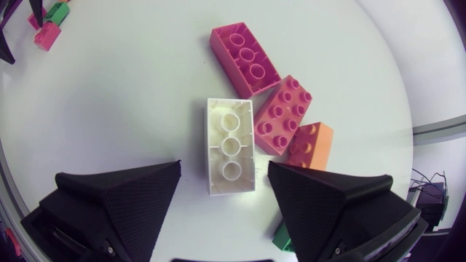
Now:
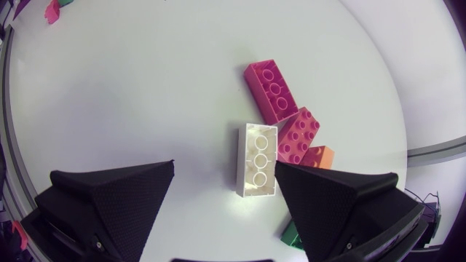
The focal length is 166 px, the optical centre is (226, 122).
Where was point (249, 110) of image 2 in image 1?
[219, 85]
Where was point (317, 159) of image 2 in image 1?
[311, 139]
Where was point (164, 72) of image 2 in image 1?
[119, 54]
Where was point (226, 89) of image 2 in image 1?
[188, 62]
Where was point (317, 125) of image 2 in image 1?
[309, 97]
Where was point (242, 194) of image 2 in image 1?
[208, 191]
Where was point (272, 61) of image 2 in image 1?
[242, 24]
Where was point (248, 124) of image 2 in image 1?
[210, 99]
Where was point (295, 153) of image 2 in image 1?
[281, 134]
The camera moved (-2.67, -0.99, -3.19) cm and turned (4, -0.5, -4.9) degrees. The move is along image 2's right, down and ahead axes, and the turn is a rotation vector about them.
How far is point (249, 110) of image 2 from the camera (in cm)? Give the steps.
In image 1: (219, 85)
Lens distortion: small
With the camera's turn undone = (219, 85) rotated by (-4, 0.5, 4.9) degrees = (223, 97)
Disparity in x = 223 - 249 = -26 px
Pixels from centre = 223 - 226 = -3 px
Depth = (focal length * move right - pixels from centre * move ahead) / disparity = (166 * (-2.67) - (-3) * (-3.19)) / (-26) = (-443.22 - 9.57) / (-26) = -452.79 / (-26) = 17.4 cm
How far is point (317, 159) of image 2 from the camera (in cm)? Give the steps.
In image 1: (311, 139)
Lens distortion: too large to triangulate
Estimated depth ~ 14.8 cm
